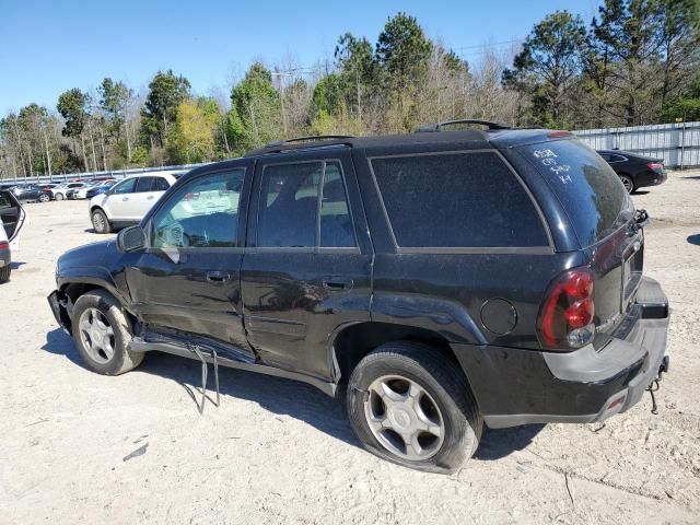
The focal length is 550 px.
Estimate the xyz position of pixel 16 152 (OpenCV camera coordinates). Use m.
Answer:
(-48.27, -15.93, 79.19)

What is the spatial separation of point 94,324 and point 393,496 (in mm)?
3263

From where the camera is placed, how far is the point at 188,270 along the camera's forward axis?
399 centimetres

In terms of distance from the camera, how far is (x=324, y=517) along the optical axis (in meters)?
2.88

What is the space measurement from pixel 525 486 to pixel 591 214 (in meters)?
1.52

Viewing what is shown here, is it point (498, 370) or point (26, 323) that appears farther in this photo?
point (26, 323)

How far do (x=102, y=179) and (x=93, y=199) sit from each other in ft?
109

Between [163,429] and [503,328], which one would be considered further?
[163,429]

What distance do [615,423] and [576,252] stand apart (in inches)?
61.5

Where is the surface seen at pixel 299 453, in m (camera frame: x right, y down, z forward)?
(-0.33, 1.22, 3.50)

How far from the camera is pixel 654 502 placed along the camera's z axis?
279cm

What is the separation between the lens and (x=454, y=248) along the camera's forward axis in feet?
9.40

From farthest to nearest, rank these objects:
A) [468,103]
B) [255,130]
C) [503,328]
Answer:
[255,130] > [468,103] > [503,328]

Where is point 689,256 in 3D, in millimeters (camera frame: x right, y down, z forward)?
(4992, -88, 8031)

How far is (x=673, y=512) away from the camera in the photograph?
2.71 metres

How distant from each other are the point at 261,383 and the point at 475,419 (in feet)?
7.09

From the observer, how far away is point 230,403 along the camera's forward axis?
14.0 feet

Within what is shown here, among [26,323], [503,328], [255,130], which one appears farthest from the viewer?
[255,130]

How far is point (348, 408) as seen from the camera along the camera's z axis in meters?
3.40

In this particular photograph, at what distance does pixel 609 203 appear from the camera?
10.3ft

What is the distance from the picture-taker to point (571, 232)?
8.66ft

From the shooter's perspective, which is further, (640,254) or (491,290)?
(640,254)

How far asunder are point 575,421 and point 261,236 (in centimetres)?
219
